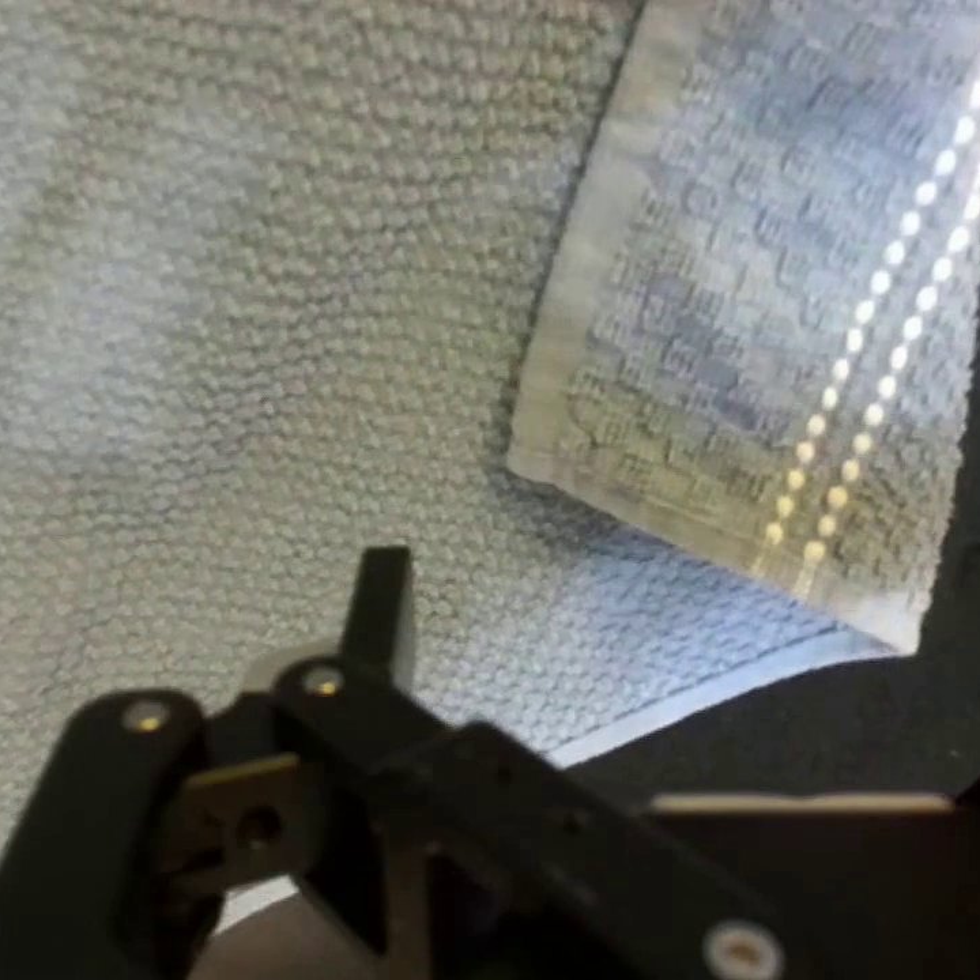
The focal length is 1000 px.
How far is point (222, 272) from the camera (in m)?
0.183
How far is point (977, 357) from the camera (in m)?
0.196
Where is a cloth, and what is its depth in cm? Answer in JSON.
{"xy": [749, 369], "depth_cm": 19.3}
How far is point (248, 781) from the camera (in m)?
0.110
